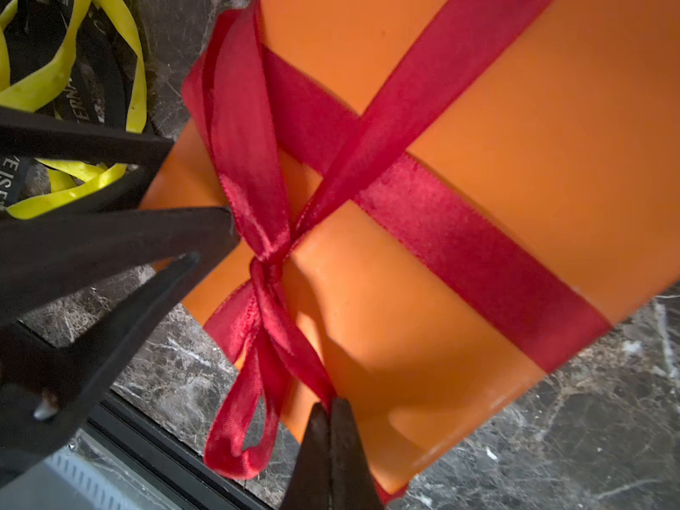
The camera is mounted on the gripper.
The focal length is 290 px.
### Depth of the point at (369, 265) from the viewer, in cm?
8.7 cm.

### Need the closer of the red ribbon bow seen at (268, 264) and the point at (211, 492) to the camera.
The red ribbon bow seen at (268, 264).

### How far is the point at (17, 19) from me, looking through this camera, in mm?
219 mm.

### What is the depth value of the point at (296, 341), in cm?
8.8 cm.

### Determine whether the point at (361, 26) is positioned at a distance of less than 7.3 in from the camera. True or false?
True.

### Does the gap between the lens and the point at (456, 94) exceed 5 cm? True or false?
True.

